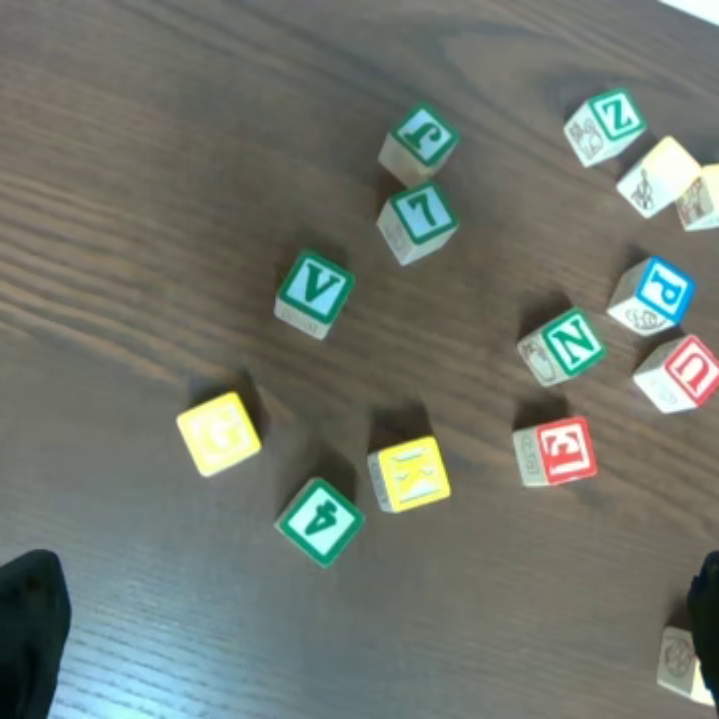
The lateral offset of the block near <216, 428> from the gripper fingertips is 0.07m left.
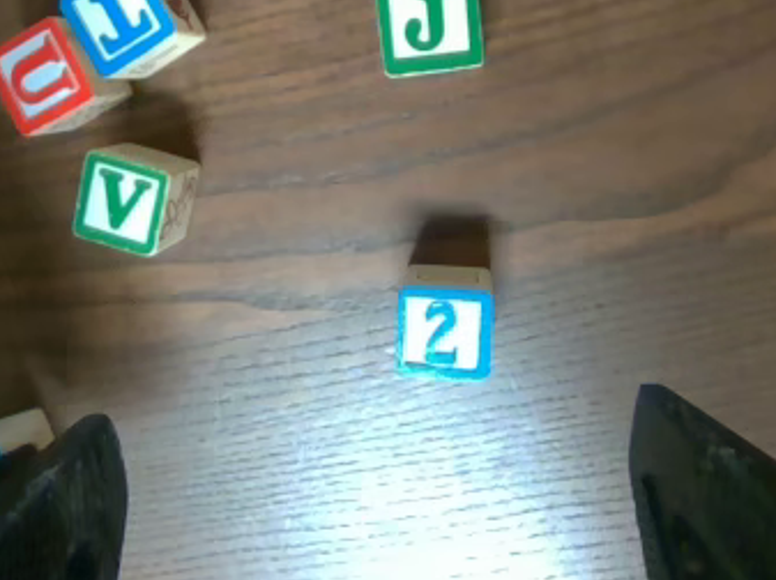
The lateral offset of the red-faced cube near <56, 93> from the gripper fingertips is 0.10m left.
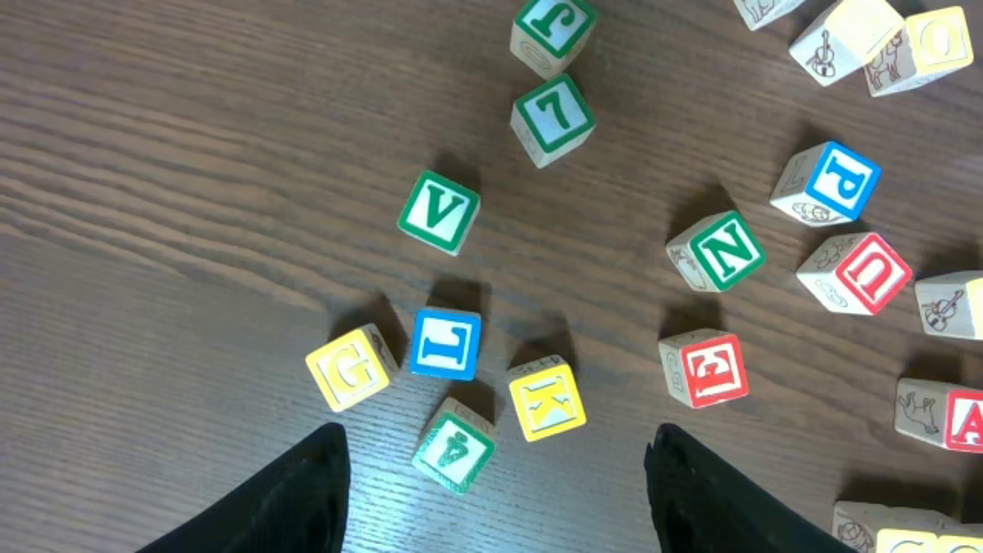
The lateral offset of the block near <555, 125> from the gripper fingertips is 0.03m right.
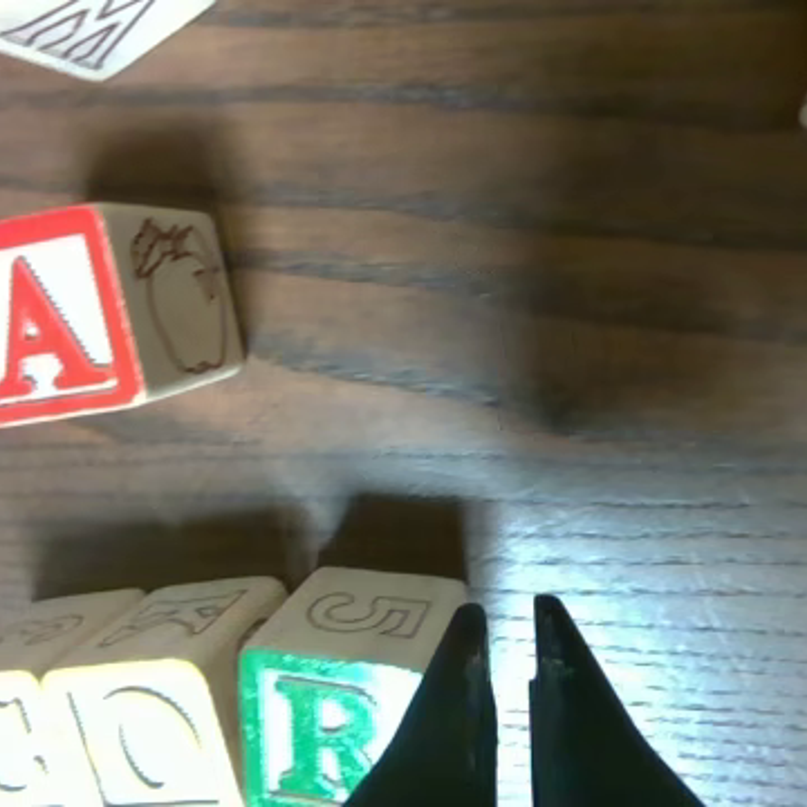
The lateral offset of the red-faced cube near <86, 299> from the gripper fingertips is 0.06m left.
